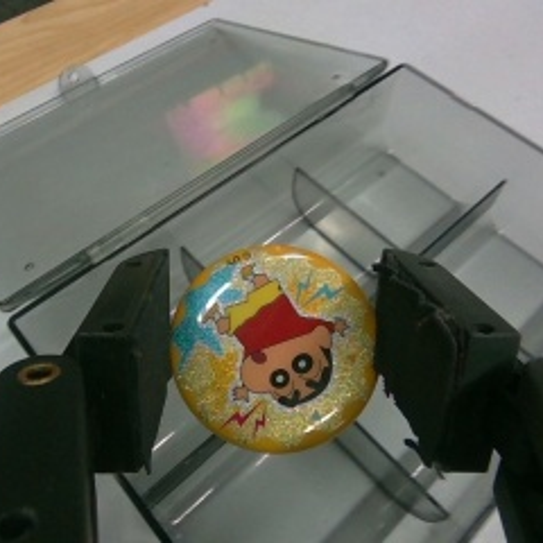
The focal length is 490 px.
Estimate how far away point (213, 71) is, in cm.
26.8
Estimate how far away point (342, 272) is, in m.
0.10
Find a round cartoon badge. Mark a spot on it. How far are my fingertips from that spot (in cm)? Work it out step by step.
Where the fingertips would meet: pixel (272, 280), depth ≈ 11.2 cm
Round cartoon badge: pixel (272, 322), depth ≈ 9.2 cm
Ahead = object depth − fingertip depth = 9.2 − 11.2 = -2.0 cm
Right of the fingertips ≈ -0.2 cm
Down from the fingertips ≈ 0.7 cm
Total distance = √(ahead² + right² + down²) = √((-2.0)² + (-0.2)² + 0.7²) = 2.1 cm
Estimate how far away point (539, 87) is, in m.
0.27
